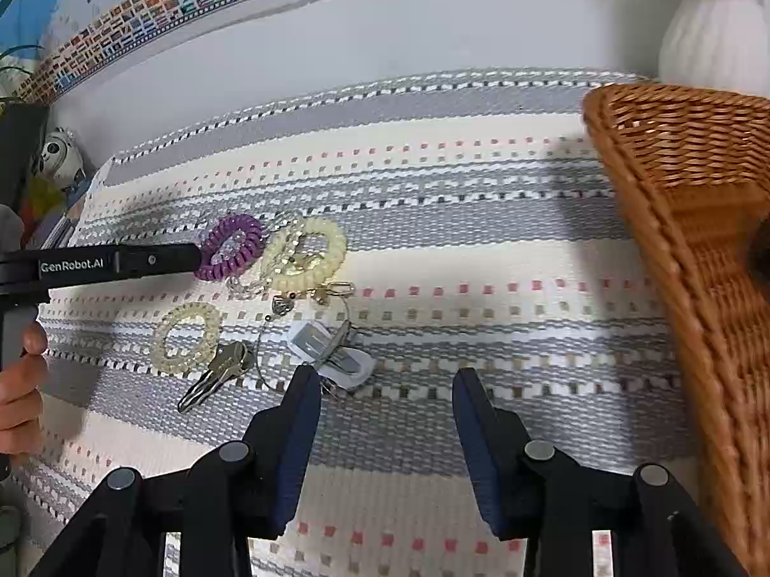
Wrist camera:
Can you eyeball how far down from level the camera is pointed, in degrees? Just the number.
54
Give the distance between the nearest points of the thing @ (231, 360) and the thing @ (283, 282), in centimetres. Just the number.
4
